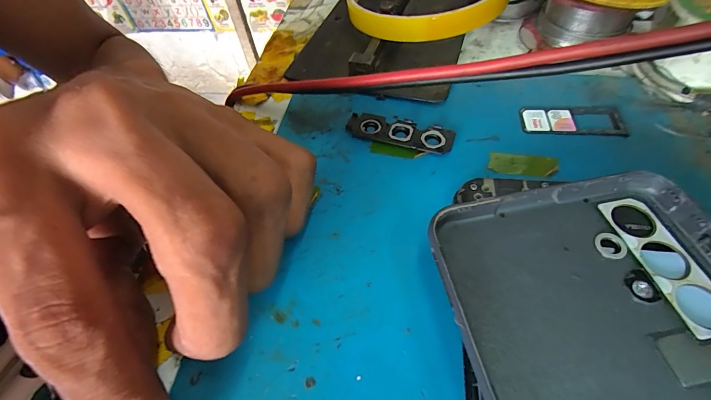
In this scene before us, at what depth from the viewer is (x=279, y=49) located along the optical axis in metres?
0.18

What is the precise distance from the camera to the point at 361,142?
0.14m

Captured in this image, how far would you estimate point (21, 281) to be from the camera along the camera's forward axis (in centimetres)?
6.4

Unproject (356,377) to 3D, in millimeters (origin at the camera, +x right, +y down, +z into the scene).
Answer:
(0, 47, 88)

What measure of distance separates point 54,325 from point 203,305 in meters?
0.03

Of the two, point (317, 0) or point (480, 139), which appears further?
point (317, 0)

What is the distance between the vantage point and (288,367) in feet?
0.30

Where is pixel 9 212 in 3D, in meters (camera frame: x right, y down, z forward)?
(-0.069, 0.003, 0.067)

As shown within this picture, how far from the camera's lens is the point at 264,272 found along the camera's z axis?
8.4 cm

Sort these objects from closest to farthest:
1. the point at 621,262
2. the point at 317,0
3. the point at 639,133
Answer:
the point at 621,262 < the point at 639,133 < the point at 317,0

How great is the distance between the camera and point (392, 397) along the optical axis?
0.279 feet

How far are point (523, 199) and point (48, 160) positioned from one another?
0.12m

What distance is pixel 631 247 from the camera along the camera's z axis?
9.3 centimetres

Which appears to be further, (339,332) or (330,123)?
(330,123)

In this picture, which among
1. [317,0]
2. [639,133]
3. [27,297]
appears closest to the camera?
[27,297]

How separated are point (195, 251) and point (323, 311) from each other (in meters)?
0.05

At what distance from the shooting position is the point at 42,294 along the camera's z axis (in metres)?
0.07

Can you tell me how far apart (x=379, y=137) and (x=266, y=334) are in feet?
0.27

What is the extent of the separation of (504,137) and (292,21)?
0.465 ft

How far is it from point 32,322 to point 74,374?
0.042ft

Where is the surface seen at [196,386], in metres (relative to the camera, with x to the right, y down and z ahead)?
(-0.042, 0.049, 0.089)

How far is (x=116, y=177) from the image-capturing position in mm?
68

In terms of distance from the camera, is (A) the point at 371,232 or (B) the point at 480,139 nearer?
(A) the point at 371,232
